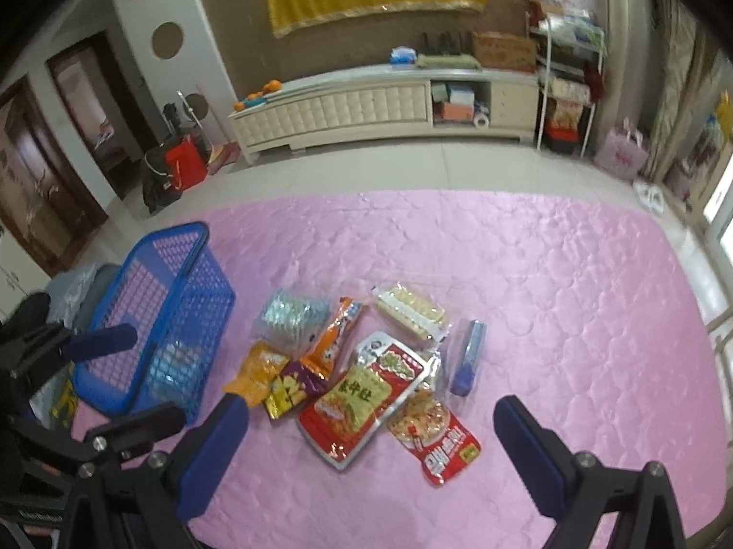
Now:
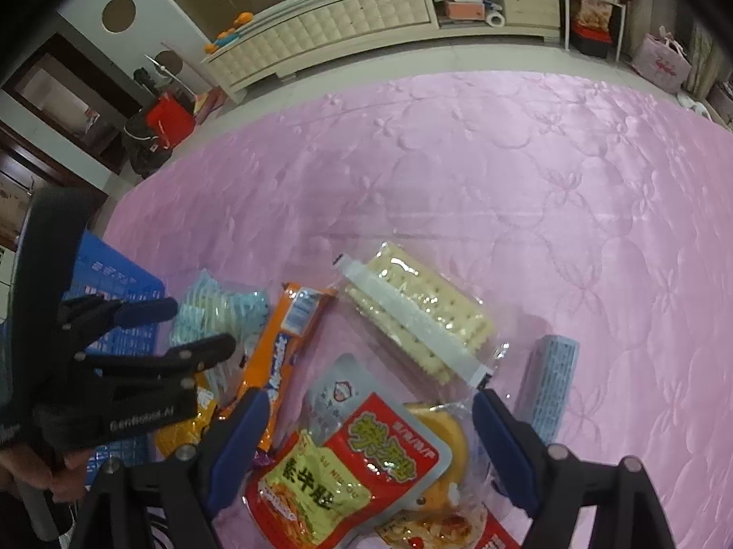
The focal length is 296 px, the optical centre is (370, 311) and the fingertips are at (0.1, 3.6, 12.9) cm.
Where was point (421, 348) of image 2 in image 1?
[416, 325]
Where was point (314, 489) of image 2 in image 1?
[360, 391]
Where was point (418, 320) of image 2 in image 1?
[414, 315]
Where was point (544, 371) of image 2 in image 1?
[470, 335]
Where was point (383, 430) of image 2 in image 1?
[397, 358]
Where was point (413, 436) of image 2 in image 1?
[412, 359]
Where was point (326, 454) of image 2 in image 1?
[368, 371]
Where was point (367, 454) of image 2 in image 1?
[390, 369]
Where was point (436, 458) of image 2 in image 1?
[423, 369]
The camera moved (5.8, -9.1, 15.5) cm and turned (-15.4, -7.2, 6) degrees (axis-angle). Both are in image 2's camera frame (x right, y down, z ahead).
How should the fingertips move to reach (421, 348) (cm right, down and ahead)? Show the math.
Match in image 1: (416, 325)
Lens distortion: small
With the camera's turn undone = (416, 325) rotated by (15.4, 7.2, -6) degrees = (454, 236)
Shift in y = 236 - 348 = -112 px
Pixels from centre = 236 - 311 = -75 px
Depth = (focal length * move down - pixels from centre * move ahead) / shift = (296 * (-9.1) - (-75) * 15.5) / (-112) = (-2693.6 - (-1162.5)) / (-112) = -1531.1 / (-112) = 13.7 cm
Right of the camera = (x - centre x) * depth / focal length = (421 - 370) * 13.7 / 296 = 2.4 cm
Down from the camera = (y - centre y) * depth / focal length = (348 - 311) * 13.7 / 296 = 1.7 cm
Offset = (right, down, depth) - fingertips = (2.4, 1.7, 13.7) - (0.1, 3.6, 12.9) = (2.3, -1.9, 0.8) cm
Between the fingers? maybe
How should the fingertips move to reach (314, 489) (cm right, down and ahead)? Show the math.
Match in image 1: (360, 391)
Lens distortion: too large to triangulate
Depth ~ 12.8 cm
Right of the camera ~ -2.8 cm
Down from the camera ~ 9.0 cm
Offset = (right, down, depth) - fingertips = (-2.8, 9.0, 12.8) - (0.1, 3.6, 12.9) = (-2.9, 5.4, -0.1) cm
Between the fingers? no
